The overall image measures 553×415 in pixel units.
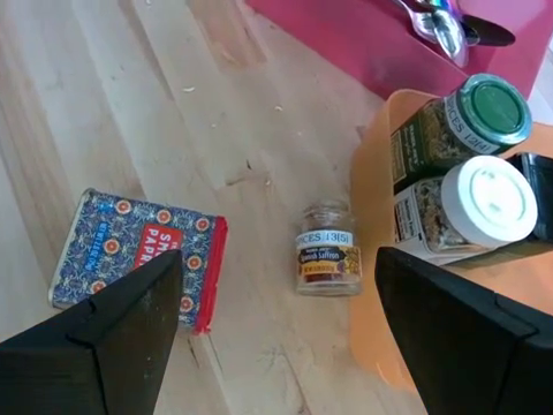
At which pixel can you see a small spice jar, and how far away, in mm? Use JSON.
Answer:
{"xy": [330, 256], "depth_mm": 230}

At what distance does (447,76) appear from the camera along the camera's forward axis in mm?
289

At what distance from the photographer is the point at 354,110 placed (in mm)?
325

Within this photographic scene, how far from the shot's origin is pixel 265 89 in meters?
0.309

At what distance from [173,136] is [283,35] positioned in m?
0.143

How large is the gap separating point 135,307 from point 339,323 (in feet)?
0.687

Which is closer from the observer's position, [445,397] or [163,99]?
[445,397]

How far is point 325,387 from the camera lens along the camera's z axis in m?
0.243

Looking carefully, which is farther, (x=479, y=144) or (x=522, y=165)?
(x=522, y=165)

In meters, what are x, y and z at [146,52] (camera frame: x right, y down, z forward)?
(-0.103, -0.122, 0.291)

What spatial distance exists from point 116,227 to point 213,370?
10.5 centimetres

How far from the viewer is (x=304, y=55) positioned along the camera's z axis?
0.331 meters

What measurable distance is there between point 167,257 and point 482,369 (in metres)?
0.073

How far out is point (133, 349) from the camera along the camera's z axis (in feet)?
0.231

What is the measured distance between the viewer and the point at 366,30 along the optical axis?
0.960ft

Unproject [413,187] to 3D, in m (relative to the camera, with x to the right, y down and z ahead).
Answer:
(0.079, -0.012, 0.222)

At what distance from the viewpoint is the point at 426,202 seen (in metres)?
0.209

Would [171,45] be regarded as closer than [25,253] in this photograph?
No
